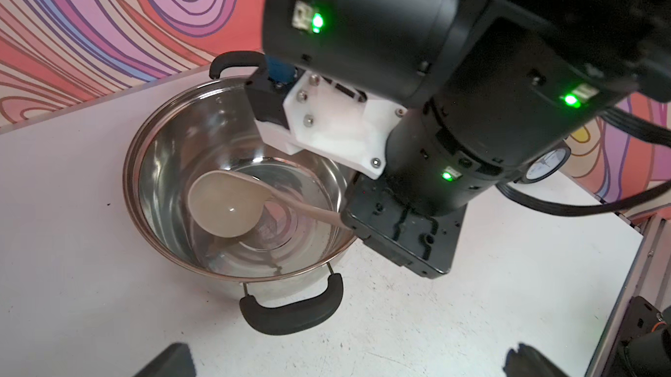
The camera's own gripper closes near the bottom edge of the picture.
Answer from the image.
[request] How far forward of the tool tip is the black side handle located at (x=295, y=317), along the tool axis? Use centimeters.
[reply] 12.0 cm
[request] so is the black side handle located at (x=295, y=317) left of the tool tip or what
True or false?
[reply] true
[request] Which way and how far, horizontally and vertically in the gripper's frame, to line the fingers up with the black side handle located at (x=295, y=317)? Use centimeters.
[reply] left 4.3 cm and down 11.8 cm
